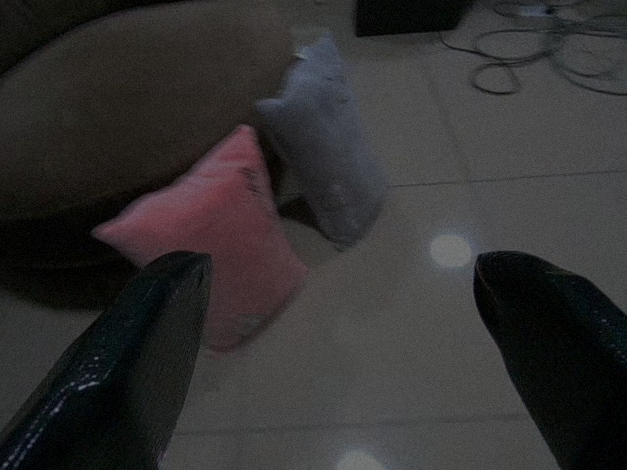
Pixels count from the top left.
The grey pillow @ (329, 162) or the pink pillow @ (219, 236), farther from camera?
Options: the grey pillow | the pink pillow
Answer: the grey pillow
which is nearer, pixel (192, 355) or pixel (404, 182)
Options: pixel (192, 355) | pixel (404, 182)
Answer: pixel (192, 355)
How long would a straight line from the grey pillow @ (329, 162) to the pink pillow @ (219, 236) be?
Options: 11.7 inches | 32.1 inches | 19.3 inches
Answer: 11.7 inches
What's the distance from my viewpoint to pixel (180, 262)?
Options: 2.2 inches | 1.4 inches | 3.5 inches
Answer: 3.5 inches
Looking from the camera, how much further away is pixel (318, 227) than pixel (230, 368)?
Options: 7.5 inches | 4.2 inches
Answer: 7.5 inches
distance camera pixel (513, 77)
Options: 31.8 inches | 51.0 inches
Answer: 51.0 inches
